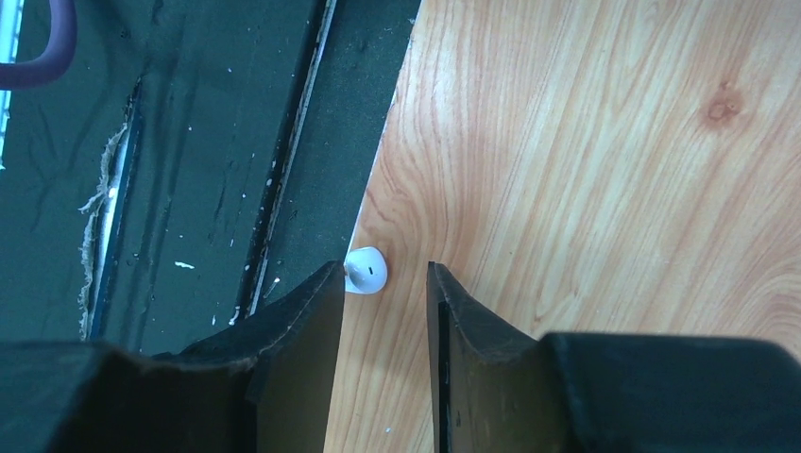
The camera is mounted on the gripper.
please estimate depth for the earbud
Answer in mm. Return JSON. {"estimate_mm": 162}
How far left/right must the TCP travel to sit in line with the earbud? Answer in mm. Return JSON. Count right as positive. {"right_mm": -6}
